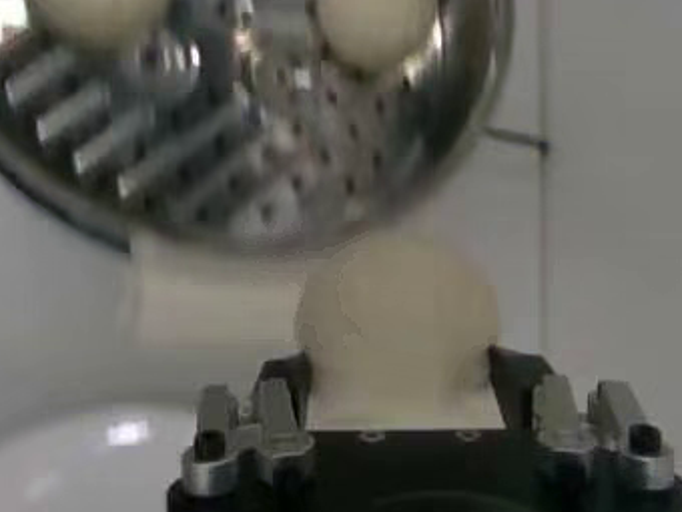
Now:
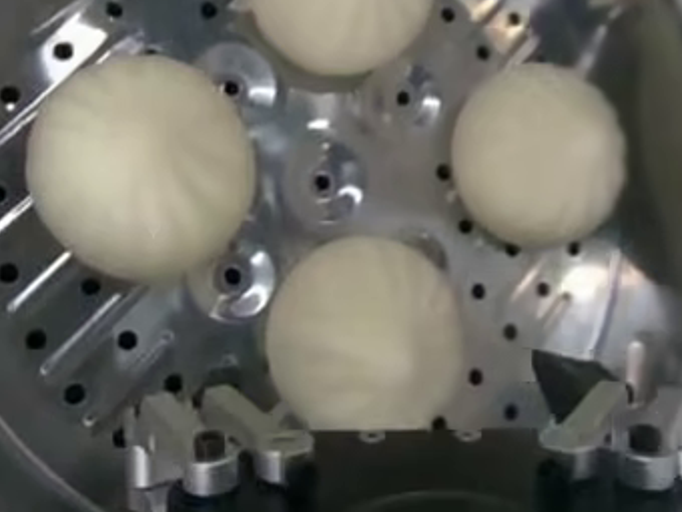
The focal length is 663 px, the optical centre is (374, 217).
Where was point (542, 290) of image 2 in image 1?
[378, 107]
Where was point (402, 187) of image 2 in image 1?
[284, 20]
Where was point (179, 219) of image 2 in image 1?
out of view
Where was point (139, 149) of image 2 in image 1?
out of view
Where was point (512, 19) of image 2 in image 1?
out of view
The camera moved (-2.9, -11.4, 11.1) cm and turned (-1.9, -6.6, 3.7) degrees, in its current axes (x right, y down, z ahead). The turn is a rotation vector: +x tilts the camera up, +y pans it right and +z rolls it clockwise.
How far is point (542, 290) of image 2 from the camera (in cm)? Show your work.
Match in image 1: (378, 107)
Lens distortion: small
With the camera's turn undone = (378, 107) rotated by (1.9, 6.6, -3.7) degrees = (447, 81)
Parallax in y = 81 − 290 = -209 px
Pixels from centre = 81 − 217 = -136 px
Depth = (focal length × move down − pixels from centre × move ahead) ÷ parallax = (663 × (-11.4) − (-136) × 11.1) ÷ (-209) = (-7558.2 − (-1509.6)) ÷ (-209) = -6048.6 ÷ (-209) = 28.9 cm
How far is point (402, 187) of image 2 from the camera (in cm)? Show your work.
Match in image 1: (284, 20)
Lens distortion: small
With the camera's turn undone = (284, 20) rotated by (1.9, 6.6, -3.7) degrees = (347, 2)
Parallax in y = 2 − 187 = -185 px
Pixels from centre = 2 − 217 = -215 px
Depth = (focal length × move down − pixels from centre × move ahead) ÷ parallax = (663 × (-11.4) − (-215) × 11.1) ÷ (-185) = (-7558.2 − (-2386.5)) ÷ (-185) = -5171.7 ÷ (-185) = 28.0 cm
